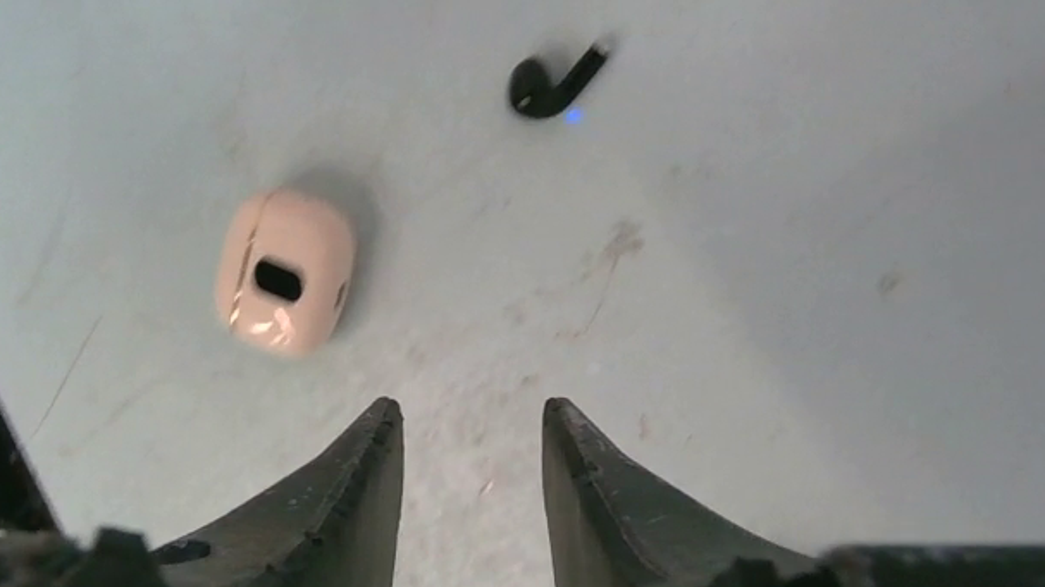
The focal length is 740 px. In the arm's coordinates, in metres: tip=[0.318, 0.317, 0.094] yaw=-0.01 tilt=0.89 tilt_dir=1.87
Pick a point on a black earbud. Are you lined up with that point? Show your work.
Black earbud: pixel (539, 100)
Spot straight below the gripper: (572, 368)
Gap right in the picture ≈ -0.007 m
Gap up in the picture ≈ 0.079 m
Picture right, in the arm's axes = (cos(yaw), sin(yaw)) = (cos(-0.01), sin(-0.01)) = (1.000, -0.010)
Picture up, in the arm's axes = (-sin(yaw), cos(yaw)) = (0.010, 1.000)
Move = gap right × picture right + gap up × picture up = -0.007 × (1.000, -0.010) + 0.079 × (0.010, 1.000) = (-0.006, 0.079) m
Target = tip + move = (0.318, 0.317) + (-0.006, 0.079) = (0.312, 0.396) m
Distance to move = √((-0.006)² + 0.079²) = 0.079 m
Lined up (within 0.02 m)? 0.079 ≥ 0.02, so no
